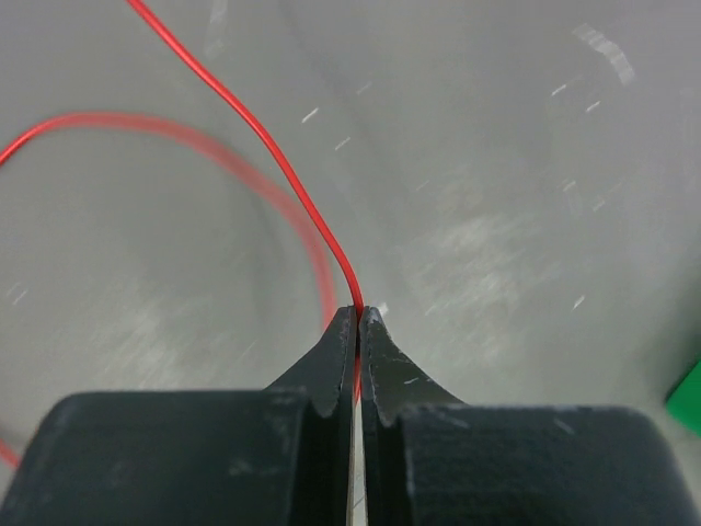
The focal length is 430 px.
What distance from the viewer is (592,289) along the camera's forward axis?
241 millimetres

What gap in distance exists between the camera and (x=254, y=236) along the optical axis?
218 millimetres

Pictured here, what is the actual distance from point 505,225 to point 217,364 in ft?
0.56

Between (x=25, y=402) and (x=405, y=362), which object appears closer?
(x=405, y=362)

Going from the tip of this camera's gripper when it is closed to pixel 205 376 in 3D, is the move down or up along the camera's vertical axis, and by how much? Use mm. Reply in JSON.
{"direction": "down", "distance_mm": 41}

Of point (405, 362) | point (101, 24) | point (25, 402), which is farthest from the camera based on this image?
point (25, 402)

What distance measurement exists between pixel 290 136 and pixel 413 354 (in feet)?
0.43

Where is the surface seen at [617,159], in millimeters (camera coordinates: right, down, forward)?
(142, -57, 230)

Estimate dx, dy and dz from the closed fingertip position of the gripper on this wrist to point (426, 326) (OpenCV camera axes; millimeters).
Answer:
(38, 15, 86)

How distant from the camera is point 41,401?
0.22 meters

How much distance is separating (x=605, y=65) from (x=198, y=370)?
0.877 ft

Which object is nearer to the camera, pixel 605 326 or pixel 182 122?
pixel 182 122

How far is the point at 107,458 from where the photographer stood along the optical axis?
1.23 inches

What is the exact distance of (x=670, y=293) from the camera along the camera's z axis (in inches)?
9.70

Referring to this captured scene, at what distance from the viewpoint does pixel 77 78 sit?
197 mm

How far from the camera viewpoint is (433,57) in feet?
0.70

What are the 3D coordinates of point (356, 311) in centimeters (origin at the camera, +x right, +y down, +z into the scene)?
(0.0, 1.7, 15.0)

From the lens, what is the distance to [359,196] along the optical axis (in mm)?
220

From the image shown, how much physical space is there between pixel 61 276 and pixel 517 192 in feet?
0.78

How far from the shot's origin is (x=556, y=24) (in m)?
0.22

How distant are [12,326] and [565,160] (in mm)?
298

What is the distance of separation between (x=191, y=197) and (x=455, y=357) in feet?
0.54

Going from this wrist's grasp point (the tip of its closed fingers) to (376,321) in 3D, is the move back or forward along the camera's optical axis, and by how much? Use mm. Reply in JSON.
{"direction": "back", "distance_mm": 21}

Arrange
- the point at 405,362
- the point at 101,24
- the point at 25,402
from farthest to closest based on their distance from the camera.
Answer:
the point at 25,402 > the point at 101,24 > the point at 405,362

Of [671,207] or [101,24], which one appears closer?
[101,24]

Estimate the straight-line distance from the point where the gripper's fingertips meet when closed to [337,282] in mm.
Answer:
78

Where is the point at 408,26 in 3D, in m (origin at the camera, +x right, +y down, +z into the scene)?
(0.025, -0.116, 0.209)
